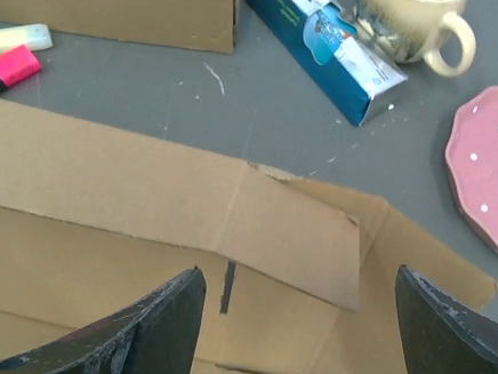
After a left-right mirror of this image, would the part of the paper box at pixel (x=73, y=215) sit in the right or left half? right
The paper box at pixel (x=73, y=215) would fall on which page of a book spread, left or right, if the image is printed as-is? left
